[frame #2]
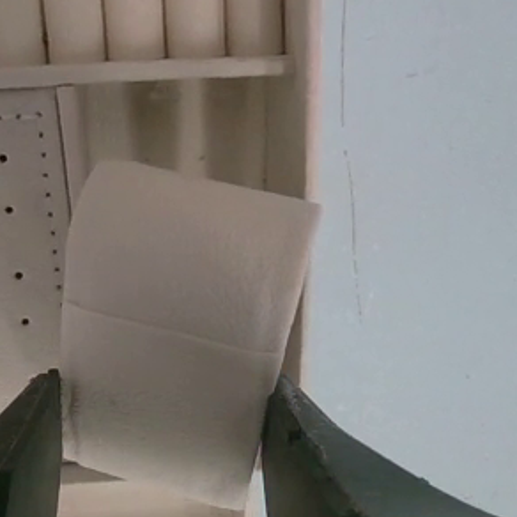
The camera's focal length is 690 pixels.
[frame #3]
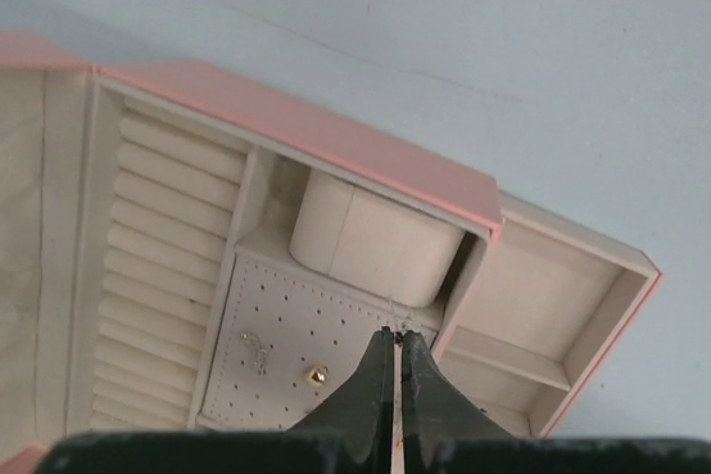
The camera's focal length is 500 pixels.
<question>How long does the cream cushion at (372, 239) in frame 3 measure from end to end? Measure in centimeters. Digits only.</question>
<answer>6.9</answer>
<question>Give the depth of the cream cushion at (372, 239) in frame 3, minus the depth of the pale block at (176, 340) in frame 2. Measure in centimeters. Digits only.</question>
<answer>7.2</answer>
